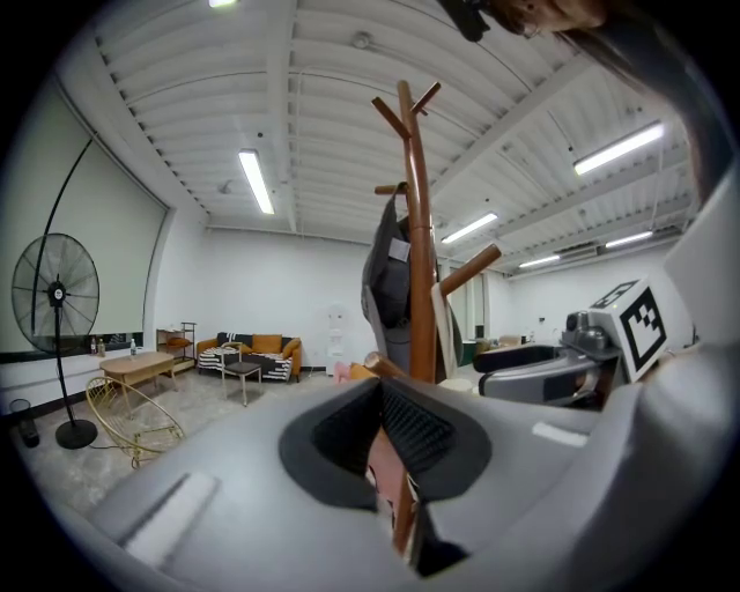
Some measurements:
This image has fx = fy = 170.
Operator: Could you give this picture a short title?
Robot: Gripper at a Wooden Coat Rack
Operator: Not the pixel distance, the real one: how far is the pole near 420,256 from point 508,328?
Robot: 5.90 m
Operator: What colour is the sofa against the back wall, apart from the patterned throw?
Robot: Orange-brown
Operator: From the camera's point of view, is point 341,288 more than 8 m away? Write 1 for yes and 0 for no.
Robot: 0
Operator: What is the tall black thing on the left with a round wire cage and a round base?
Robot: A standing fan
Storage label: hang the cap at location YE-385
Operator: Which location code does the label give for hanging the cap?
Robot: The label says the cap goes at location YE-385.
Operator: Say the depth of the pole near 420,256.
Robot: 0.22 m
